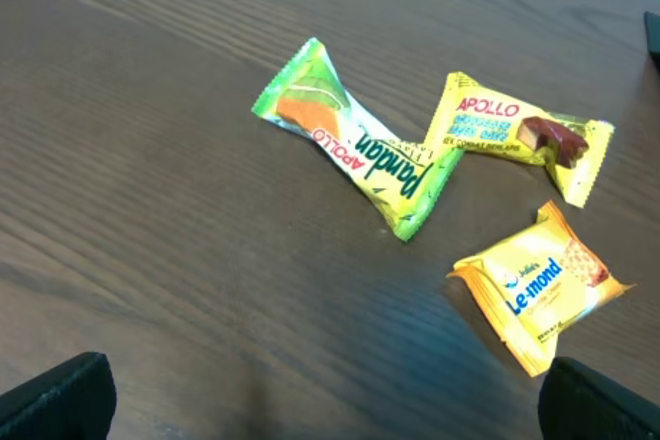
If the yellow packet at (539, 281) should be pushed away from the green packet at (399, 170), do the fingers go on its left or right side in the camera image?
left
Suppose someone mistakenly exchanged the positions of the green packet at (399, 170) and the yellow packet at (539, 281). Would the yellow packet at (539, 281) end up on the left or right of the green packet at (399, 170) from this camera's view?
left
A scanner reads this picture one horizontal line at a time, beginning with the top line. Which of the green packet at (399, 170) or the yellow packet at (539, 281) does it reach first?
the green packet
